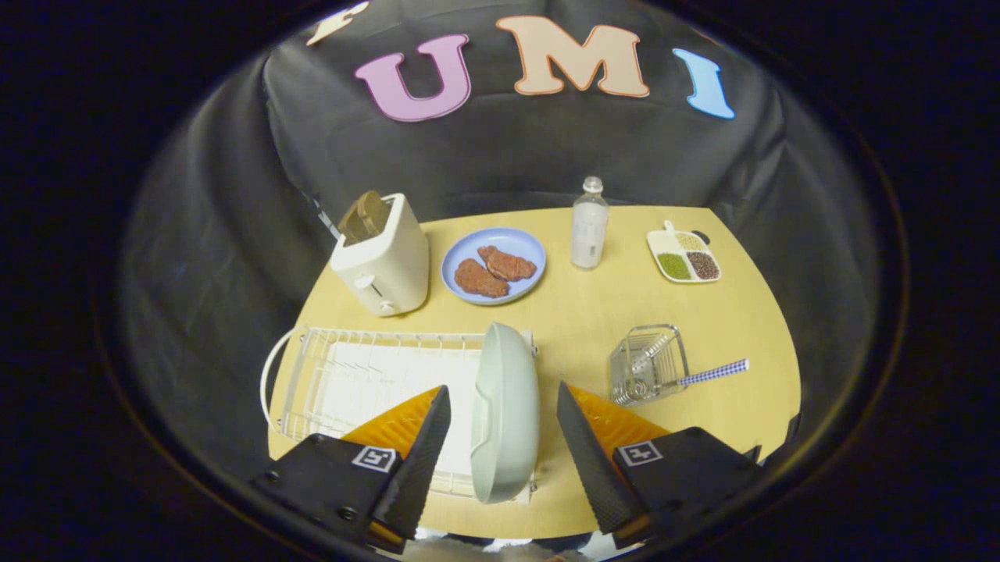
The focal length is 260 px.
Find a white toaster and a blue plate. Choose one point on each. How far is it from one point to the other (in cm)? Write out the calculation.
White toaster: pixel (380, 266), depth ≈ 36.8 cm
Blue plate: pixel (512, 240), depth ≈ 54.8 cm
Difference across the image ≈ 22.7 cm
Depth difference = 54.8 − 36.8 = 18.0 cm
Total distance = √(difference across the image² + depth difference²) = √(22.7² + 18.0²) = 29.0 cm
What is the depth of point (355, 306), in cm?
51.4
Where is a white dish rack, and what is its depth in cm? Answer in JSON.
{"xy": [366, 369], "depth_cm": 39.7}
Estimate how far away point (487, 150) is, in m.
0.601
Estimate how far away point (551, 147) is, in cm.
58.0
